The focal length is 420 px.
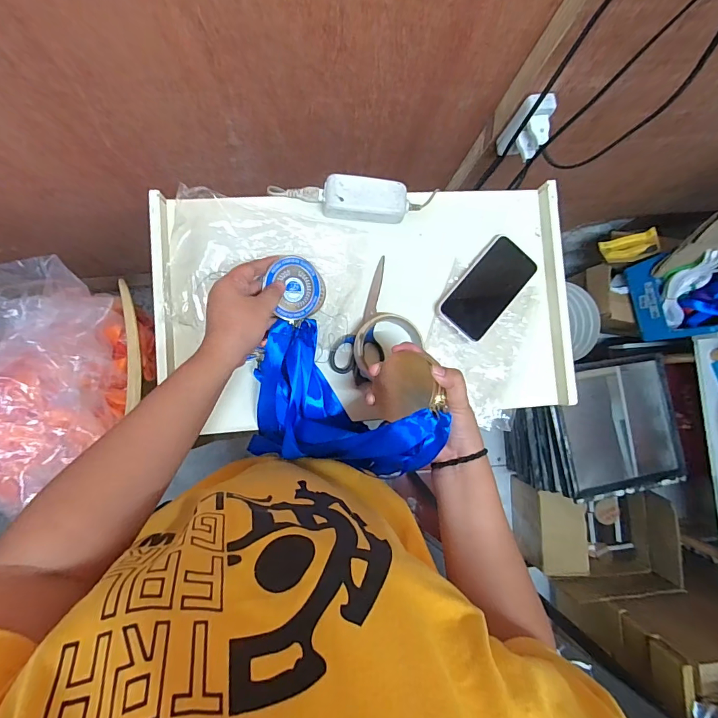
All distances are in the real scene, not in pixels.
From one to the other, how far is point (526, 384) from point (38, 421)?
71.8 cm

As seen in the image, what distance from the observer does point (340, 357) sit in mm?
529

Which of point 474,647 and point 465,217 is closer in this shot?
point 474,647

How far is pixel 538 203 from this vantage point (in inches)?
22.48

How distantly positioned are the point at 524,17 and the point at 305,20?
0.26 m

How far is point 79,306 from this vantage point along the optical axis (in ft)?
2.12

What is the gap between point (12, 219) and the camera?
0.98 meters

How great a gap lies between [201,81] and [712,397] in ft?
4.23

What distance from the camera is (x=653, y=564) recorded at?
4.084ft

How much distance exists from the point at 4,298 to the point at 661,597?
1.58m

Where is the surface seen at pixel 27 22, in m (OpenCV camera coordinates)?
(-0.357, -0.362, 0.447)

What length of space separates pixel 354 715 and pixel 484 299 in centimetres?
46.3

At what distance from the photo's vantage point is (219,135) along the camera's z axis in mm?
670

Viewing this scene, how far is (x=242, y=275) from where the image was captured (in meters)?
0.44

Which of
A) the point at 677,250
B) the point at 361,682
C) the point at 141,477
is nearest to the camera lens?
the point at 361,682

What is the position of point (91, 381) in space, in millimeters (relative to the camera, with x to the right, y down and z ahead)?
(-412, 35, 638)

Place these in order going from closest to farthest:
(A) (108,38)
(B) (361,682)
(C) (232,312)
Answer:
(B) (361,682)
(C) (232,312)
(A) (108,38)

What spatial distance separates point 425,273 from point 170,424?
14.20 inches

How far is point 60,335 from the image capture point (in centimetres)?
62.0

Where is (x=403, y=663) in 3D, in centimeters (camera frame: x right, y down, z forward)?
(2.2, 15.1, 20.6)

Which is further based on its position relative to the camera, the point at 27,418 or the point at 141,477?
the point at 27,418

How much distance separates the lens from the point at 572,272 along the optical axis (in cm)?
123.8
